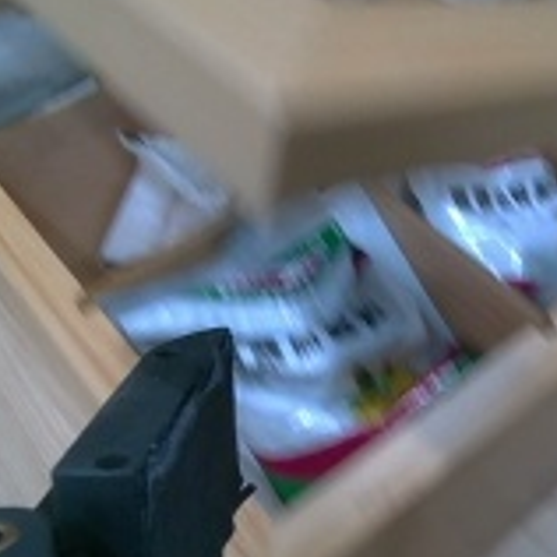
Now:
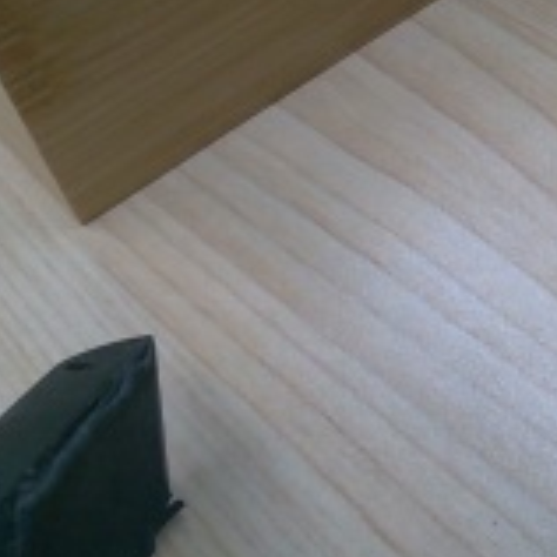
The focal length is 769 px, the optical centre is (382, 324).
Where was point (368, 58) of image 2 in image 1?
out of view
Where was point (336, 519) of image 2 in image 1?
out of view
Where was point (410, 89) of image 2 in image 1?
out of view
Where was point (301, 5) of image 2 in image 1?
out of view
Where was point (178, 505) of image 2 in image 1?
on the gripper
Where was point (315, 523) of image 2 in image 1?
out of view
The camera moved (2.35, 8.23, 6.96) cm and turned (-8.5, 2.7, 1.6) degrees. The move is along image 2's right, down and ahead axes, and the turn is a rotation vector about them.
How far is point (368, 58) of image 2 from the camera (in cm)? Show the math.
Match in image 1: out of view, so can't triangulate
Depth: about 14.2 cm
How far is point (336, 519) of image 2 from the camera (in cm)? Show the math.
Match in image 1: out of view, so can't triangulate
Depth: about 10.0 cm
